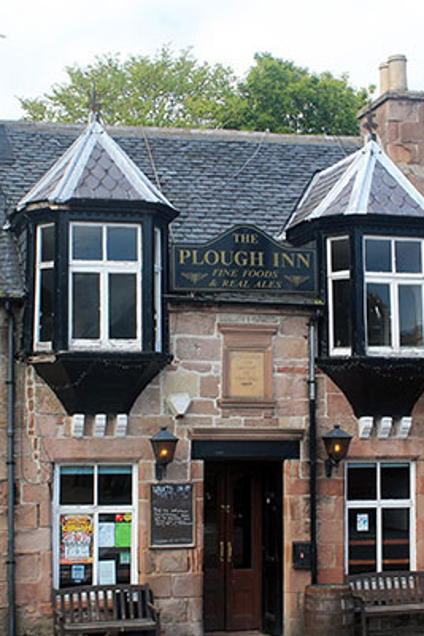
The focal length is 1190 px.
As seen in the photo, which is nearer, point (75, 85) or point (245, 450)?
point (245, 450)

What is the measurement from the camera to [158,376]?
1648 centimetres

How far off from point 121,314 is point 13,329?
149 centimetres

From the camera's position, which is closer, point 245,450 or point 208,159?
point 245,450

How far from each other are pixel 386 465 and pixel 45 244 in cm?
592

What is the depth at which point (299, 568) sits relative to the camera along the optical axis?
54.8ft

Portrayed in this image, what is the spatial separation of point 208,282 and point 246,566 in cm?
439

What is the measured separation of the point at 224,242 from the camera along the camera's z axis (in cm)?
1679

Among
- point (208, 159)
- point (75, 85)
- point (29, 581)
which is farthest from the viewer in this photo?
point (75, 85)

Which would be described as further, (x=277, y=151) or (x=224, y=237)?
(x=277, y=151)

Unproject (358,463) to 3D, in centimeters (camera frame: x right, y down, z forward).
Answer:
(213, 212, 1727)

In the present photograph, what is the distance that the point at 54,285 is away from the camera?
52.0ft

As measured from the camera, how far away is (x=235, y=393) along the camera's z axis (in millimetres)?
16758

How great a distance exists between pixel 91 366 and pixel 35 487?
6.09ft

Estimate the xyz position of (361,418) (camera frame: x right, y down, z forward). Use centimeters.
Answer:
(216, 146, 1714)

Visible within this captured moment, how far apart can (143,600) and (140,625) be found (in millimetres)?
625

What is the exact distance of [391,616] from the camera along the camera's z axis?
667 inches

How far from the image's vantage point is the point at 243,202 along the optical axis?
18754 mm

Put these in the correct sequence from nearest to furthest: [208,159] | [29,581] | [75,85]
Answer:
[29,581] → [208,159] → [75,85]

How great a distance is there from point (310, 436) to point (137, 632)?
363 cm

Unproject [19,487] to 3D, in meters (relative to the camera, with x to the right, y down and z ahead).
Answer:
(-2.59, 2.28, 15.96)

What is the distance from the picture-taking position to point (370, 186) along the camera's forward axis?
17308 mm

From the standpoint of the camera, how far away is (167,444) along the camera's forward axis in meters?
16.0
